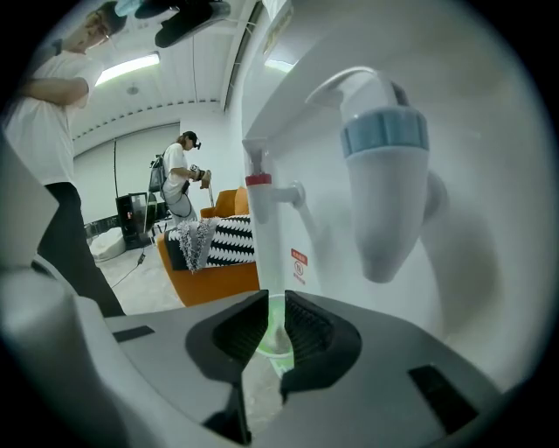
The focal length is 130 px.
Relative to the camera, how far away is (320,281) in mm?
125

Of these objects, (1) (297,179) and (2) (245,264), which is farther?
(2) (245,264)

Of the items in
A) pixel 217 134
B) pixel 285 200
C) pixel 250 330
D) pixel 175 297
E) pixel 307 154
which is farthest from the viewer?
pixel 217 134

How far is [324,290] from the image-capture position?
12.4 centimetres

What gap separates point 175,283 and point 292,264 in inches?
24.75

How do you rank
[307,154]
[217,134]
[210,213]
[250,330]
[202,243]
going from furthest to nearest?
[217,134] > [210,213] > [202,243] > [307,154] > [250,330]

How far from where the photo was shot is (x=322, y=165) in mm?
95

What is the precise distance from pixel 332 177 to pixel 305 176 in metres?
0.03

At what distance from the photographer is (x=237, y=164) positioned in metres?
1.88

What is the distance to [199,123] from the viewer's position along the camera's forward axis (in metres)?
2.09

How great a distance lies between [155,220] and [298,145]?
3.23 m

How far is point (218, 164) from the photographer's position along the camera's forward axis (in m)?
2.37

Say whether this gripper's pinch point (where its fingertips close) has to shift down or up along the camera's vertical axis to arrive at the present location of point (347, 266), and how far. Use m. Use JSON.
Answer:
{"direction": "up", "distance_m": 0.019}

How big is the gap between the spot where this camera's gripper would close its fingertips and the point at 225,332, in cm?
5.6

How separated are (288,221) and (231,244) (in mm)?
422

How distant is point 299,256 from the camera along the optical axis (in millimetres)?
155

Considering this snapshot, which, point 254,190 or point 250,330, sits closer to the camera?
point 250,330

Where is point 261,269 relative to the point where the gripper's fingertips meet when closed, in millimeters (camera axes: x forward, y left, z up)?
(104, 21, -22)

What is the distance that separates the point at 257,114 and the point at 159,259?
2152mm

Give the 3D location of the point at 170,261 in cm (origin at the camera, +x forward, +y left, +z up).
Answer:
(45.9, 45.8, -15.6)

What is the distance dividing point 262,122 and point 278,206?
10.4 cm

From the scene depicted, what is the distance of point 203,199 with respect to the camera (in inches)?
95.35

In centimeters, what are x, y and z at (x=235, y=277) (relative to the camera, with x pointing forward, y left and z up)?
(55.0, 19.3, -23.8)

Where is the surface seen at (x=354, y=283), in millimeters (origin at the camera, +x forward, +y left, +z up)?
(102, -67, -52)

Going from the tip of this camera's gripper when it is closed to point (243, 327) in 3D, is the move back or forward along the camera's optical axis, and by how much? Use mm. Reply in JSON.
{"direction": "back", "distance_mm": 39}

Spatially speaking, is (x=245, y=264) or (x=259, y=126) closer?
(x=259, y=126)

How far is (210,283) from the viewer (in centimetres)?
52.1
